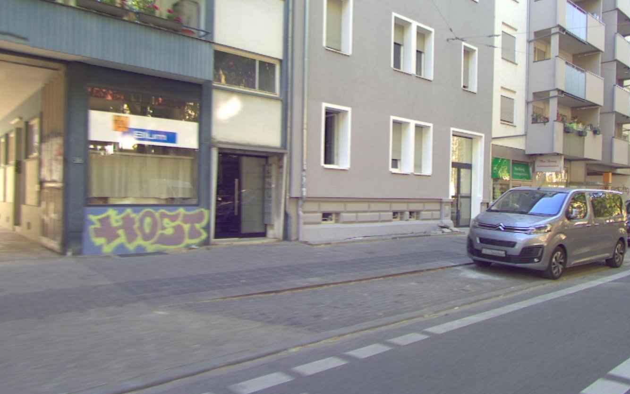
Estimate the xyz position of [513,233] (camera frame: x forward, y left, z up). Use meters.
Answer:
(9.55, -4.05, -0.71)

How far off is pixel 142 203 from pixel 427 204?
1025 cm

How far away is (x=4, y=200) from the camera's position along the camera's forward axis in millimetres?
16600

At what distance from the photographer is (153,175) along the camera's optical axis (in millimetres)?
10931

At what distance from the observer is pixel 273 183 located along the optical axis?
12.8m

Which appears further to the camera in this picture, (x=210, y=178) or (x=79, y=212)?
(x=210, y=178)

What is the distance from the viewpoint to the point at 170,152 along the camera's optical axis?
11613 millimetres

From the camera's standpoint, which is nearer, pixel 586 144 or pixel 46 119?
pixel 46 119

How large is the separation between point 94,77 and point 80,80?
0.31 meters

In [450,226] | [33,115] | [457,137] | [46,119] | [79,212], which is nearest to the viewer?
[79,212]

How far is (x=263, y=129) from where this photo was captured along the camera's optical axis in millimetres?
12478

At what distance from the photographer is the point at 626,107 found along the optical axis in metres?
26.6

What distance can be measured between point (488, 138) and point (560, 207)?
10176 millimetres

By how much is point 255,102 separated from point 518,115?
14285mm

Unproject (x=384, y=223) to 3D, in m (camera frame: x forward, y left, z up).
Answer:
(15.40, -2.27, -0.83)

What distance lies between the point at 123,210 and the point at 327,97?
21.1 ft

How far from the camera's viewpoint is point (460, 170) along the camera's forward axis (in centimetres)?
1888

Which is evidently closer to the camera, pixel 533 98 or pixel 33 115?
pixel 33 115

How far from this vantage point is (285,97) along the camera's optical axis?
12797 millimetres

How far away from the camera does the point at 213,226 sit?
1142cm

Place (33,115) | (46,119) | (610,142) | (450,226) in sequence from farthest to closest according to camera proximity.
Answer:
1. (610,142)
2. (450,226)
3. (33,115)
4. (46,119)

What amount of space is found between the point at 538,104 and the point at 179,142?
61.8ft

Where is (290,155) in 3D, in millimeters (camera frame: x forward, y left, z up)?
(12846, 681, 1103)
